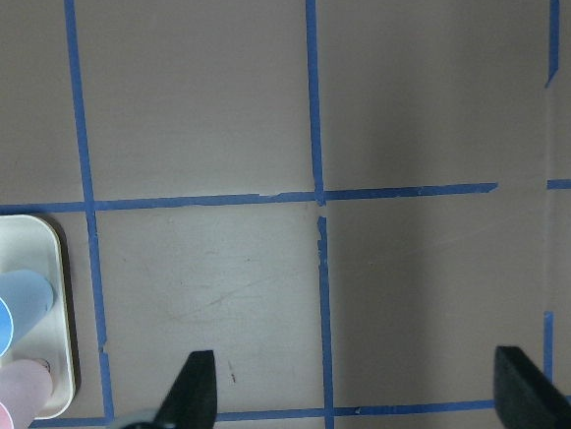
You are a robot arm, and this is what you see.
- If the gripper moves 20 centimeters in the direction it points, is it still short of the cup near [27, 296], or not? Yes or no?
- Yes
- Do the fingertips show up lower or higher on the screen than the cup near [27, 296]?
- Lower
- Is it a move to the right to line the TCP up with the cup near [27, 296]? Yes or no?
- No
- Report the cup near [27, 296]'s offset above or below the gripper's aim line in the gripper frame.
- Down: 7.0 centimeters
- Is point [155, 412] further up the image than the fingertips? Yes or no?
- No
